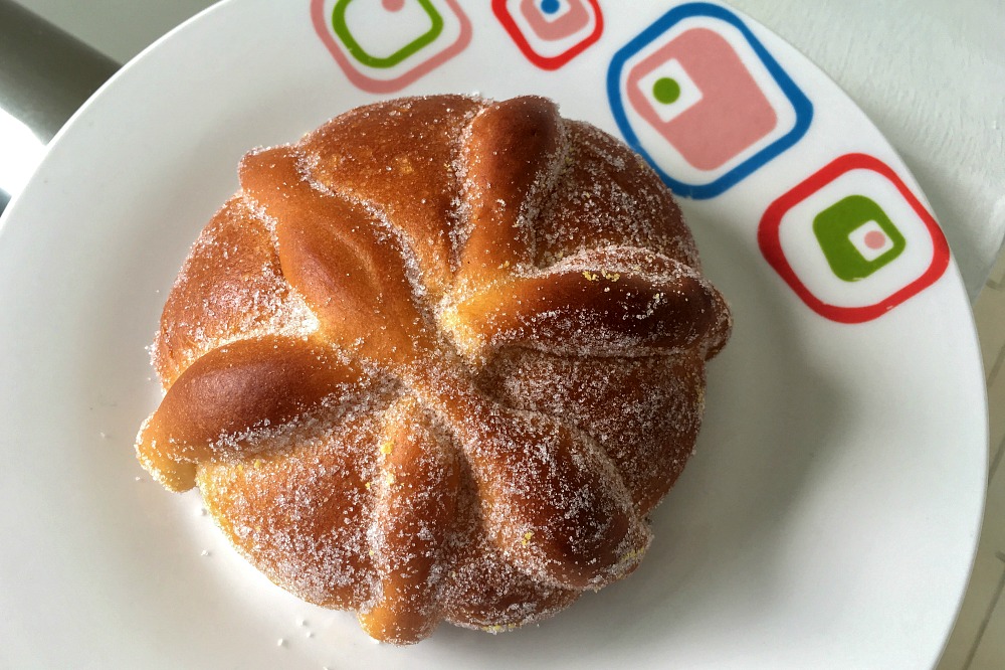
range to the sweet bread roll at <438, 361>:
23cm
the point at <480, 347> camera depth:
23cm
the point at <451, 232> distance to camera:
23cm
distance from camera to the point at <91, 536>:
27cm
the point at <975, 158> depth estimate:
30cm
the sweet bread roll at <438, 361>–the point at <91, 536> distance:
10cm
